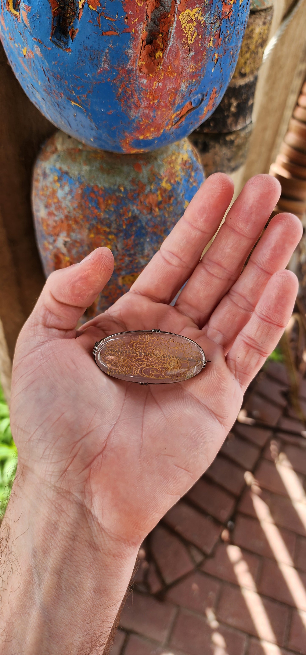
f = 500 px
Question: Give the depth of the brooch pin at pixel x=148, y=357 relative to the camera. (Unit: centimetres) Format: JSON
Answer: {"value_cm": 24.6}

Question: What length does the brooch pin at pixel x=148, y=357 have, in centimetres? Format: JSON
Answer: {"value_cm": 5.5}

